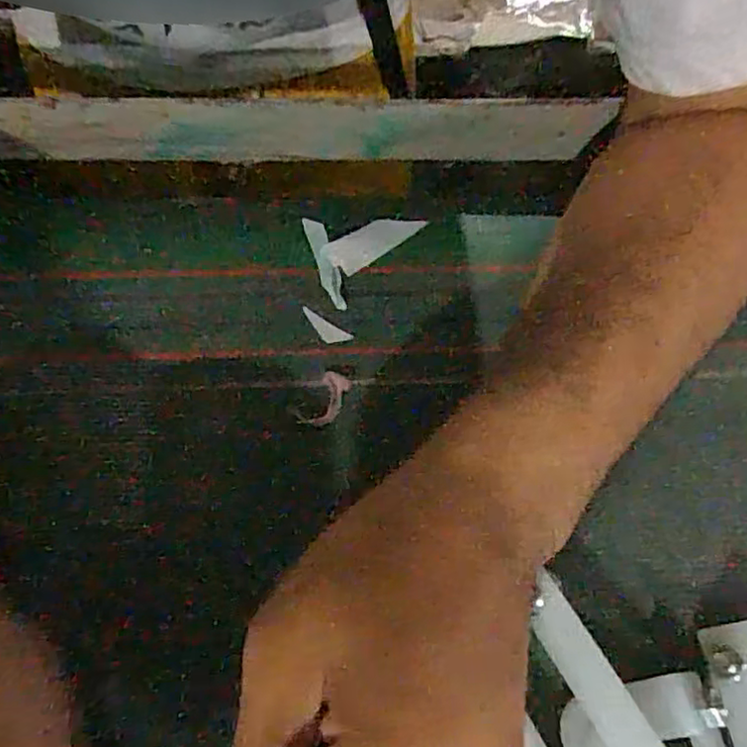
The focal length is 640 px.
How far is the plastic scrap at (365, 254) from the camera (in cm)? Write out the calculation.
Opposite edges: (302, 224), (427, 224)
Physical size ≈ 6.3 cm
Apparent size = 427 − 302 = 125 px
Depth = focal length × physical size ÷ apparent size = 640 × 6.3 ÷ 125 = 32.3 cm
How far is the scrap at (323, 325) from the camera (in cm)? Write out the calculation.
Opposite edges: (302, 308), (353, 339)
Physical size ≈ 2.8 cm
Apparent size = √((353 − 302)² + (339 − 308)²) = 60 px
Depth = focal length × physical size ÷ apparent size = 640 × 2.8 ÷ 60 = 29.9 cm
